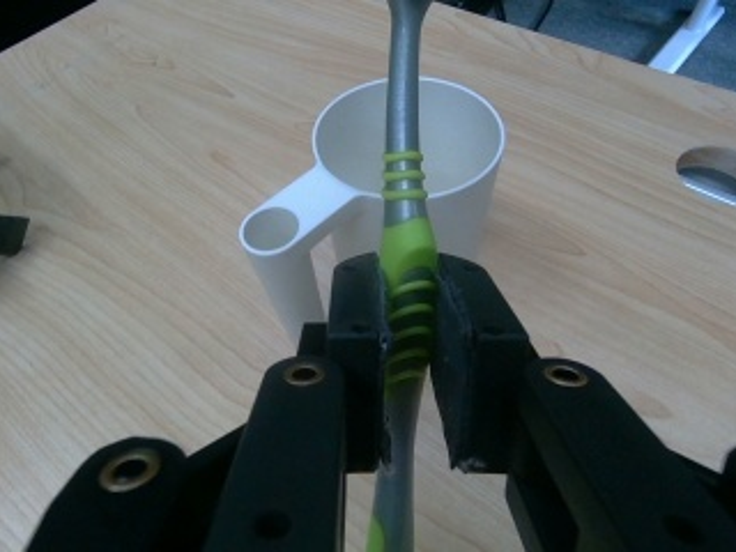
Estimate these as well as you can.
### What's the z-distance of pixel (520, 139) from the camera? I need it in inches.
Depth: 13.4 inches.

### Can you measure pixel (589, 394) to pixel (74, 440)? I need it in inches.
Looks like 9.6 inches.

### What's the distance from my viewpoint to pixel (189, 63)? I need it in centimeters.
That's 41.6 centimeters.

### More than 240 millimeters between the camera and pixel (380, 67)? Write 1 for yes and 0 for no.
1

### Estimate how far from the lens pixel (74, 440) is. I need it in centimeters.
I'd estimate 23.3 centimeters.

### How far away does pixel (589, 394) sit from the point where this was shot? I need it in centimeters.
6.9 centimeters, roughly.

